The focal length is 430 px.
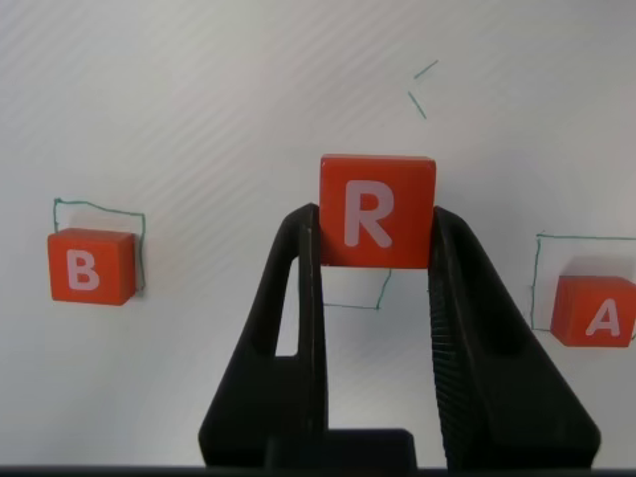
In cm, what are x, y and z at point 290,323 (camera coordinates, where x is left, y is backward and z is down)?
(1.2, -20.1, 4.0)

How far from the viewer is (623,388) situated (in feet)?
0.68

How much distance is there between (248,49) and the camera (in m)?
0.17

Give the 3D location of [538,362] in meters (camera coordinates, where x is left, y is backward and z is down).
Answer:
(-0.040, -0.075, 0.022)

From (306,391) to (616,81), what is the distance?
0.18 m

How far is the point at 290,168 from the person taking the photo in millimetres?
183

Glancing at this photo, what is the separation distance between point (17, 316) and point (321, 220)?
6.70 inches

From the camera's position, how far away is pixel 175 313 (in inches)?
7.94

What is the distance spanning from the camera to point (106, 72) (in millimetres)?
175

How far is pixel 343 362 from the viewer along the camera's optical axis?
0.21 m

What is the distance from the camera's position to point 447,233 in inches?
4.24

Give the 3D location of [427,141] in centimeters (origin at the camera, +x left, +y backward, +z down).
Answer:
(-4.6, -17.8, -4.1)

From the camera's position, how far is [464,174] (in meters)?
0.18

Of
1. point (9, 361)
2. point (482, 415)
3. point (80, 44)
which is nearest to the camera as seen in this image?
point (482, 415)

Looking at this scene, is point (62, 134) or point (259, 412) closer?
point (259, 412)

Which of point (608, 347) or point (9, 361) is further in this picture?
point (9, 361)

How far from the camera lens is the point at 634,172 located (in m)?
0.18

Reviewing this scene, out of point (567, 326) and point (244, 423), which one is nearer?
point (244, 423)

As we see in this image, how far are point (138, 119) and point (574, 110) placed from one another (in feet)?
0.60

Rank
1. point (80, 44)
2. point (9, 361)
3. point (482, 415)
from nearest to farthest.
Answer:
point (482, 415), point (80, 44), point (9, 361)

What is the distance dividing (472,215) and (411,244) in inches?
3.24

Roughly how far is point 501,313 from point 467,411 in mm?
23

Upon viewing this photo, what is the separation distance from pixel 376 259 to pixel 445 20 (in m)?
0.11
